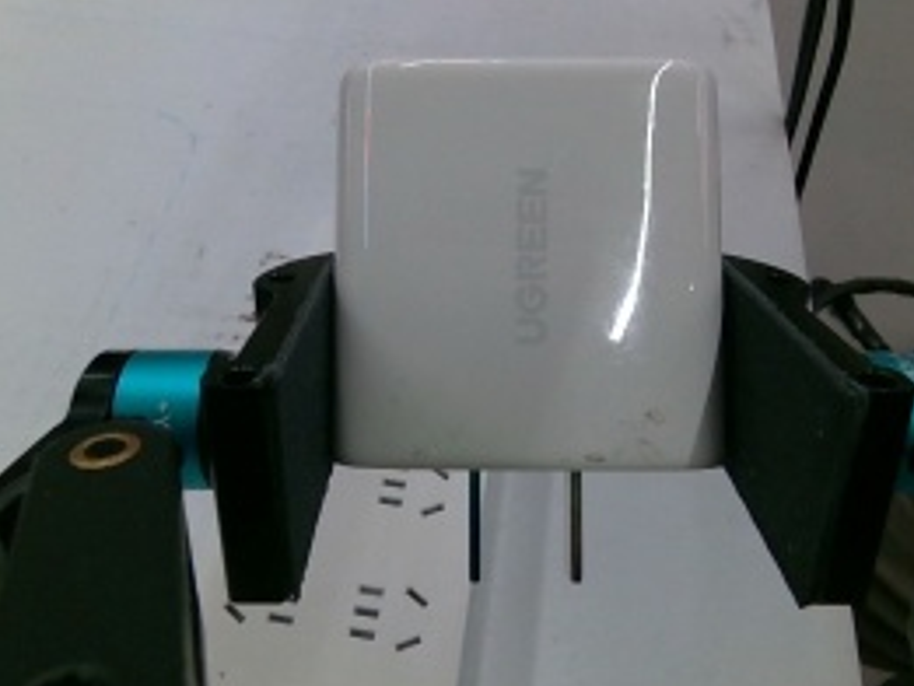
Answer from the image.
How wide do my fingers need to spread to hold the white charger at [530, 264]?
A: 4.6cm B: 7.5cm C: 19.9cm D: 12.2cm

A

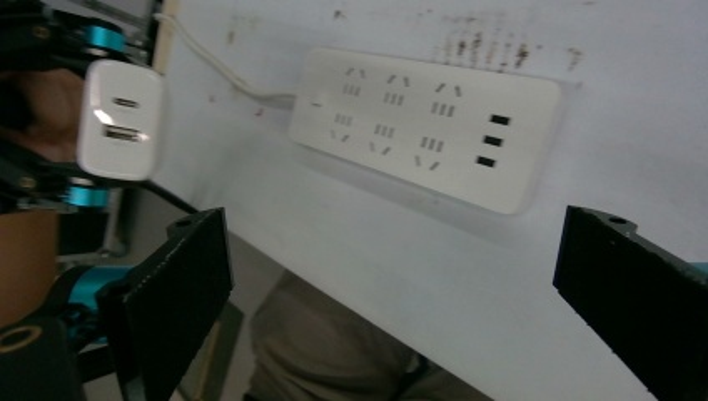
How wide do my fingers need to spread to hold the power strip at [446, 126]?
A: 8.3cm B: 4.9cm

A

